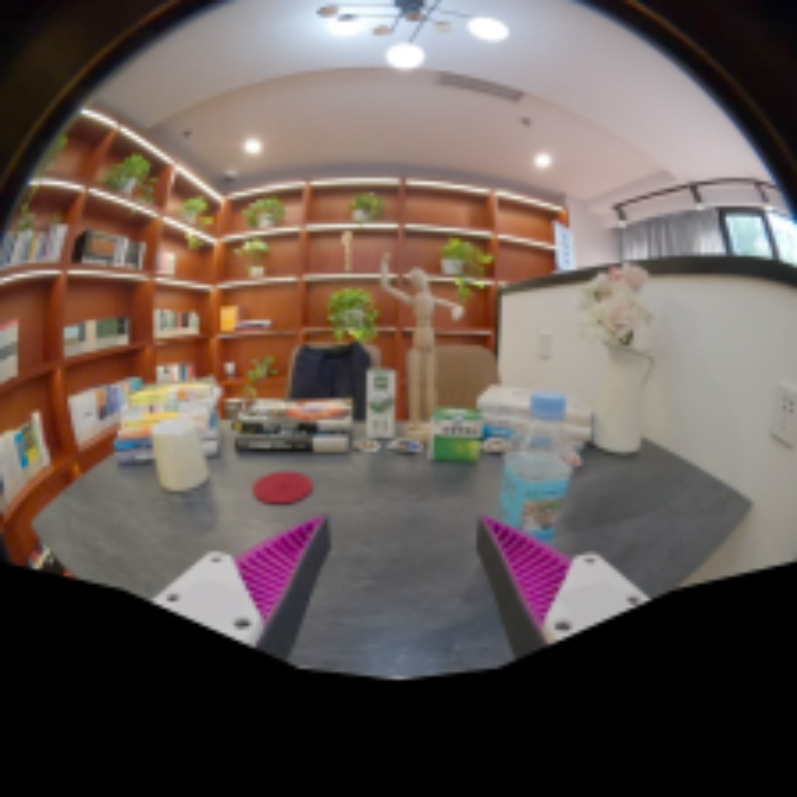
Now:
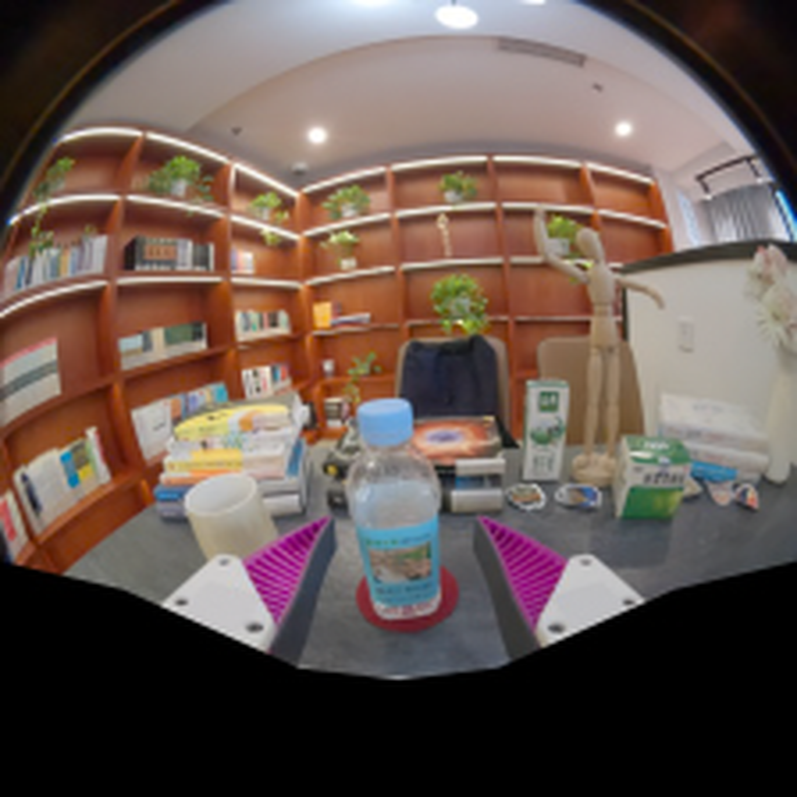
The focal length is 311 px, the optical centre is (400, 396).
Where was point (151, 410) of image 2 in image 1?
[82, 399]
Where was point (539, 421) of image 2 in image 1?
[374, 396]
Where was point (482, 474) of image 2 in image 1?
[334, 430]
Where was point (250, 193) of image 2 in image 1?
[184, 196]
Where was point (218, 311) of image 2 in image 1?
[141, 308]
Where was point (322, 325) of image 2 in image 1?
[226, 329]
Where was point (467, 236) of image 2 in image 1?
[369, 253]
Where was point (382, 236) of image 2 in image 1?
[291, 247]
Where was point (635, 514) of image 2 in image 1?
[443, 456]
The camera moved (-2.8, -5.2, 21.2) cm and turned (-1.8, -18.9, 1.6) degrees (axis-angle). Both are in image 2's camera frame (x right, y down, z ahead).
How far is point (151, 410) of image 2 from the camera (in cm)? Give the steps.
In image 1: (82, 399)
Lens distortion: too large to triangulate
Depth ≈ 112.9 cm
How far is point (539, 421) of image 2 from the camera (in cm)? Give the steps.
In image 1: (374, 396)
Lens distortion: too large to triangulate
Depth ≈ 36.1 cm
